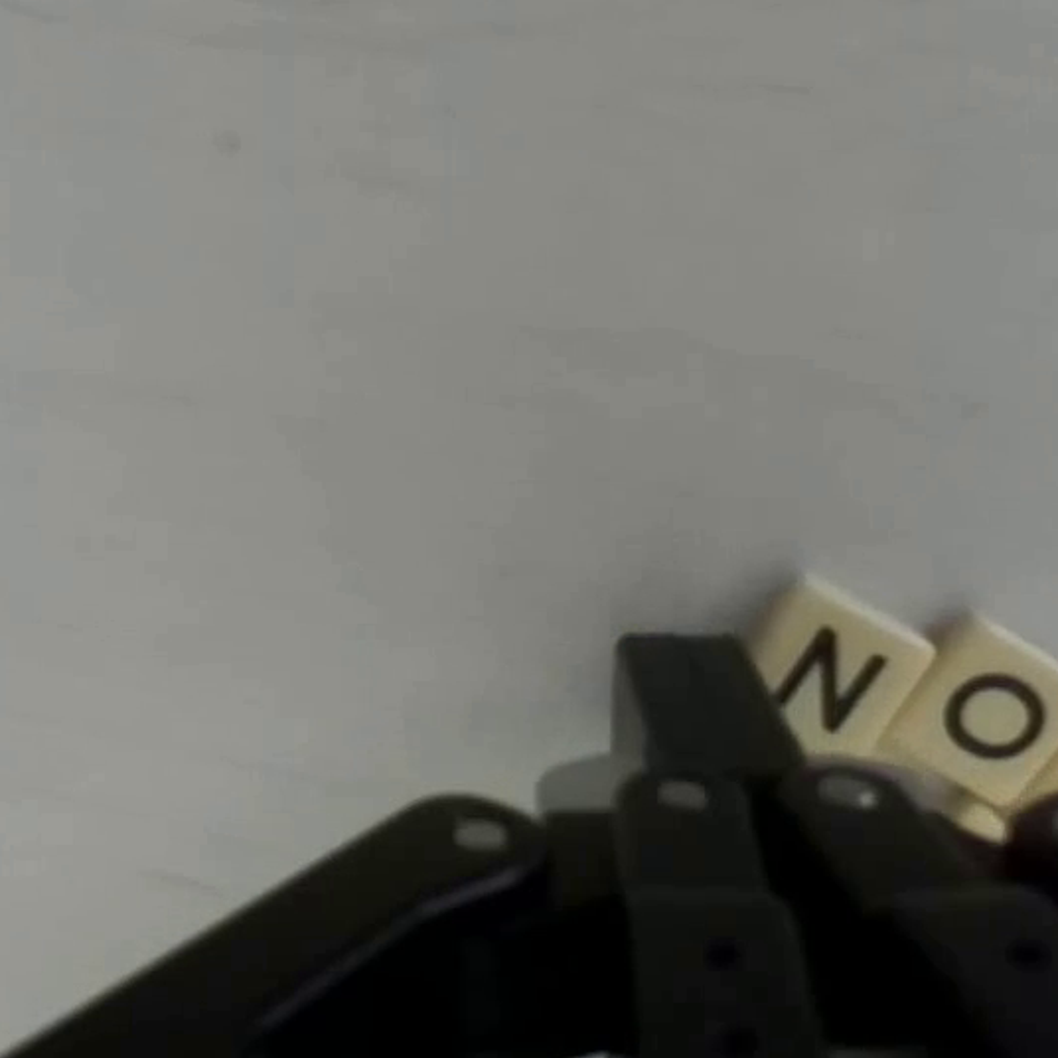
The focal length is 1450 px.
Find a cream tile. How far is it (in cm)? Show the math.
Position in the image: (995, 709)
Edge pixels: (952, 781), (1035, 647)
Size in the image = √((1035 - 952)² + (781 - 647)²) = 158 px
Physical size ≈ 1.9 cm
Depth = focal length × physical size / size in the image = 1450 × 1.9 / 158 = 17.4 cm
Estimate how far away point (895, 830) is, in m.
0.123
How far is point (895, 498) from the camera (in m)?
0.170
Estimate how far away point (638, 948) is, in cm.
9.9
